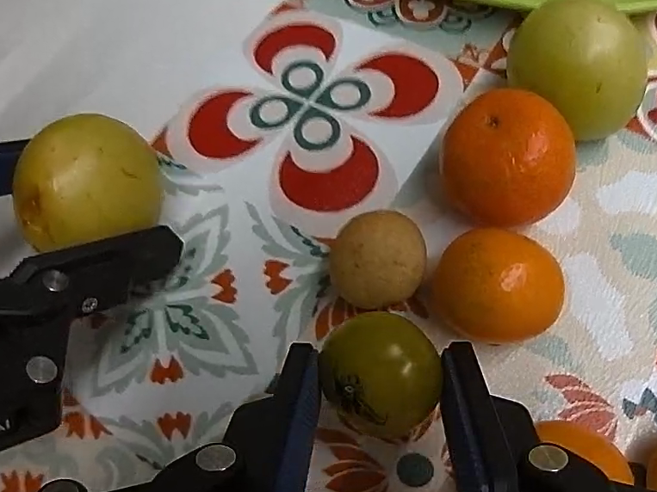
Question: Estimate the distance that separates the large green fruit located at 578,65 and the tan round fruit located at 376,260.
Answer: 85 millimeters

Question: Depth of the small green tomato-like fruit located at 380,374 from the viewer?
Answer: 108 millimeters

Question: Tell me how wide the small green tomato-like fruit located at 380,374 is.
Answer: 29 millimeters

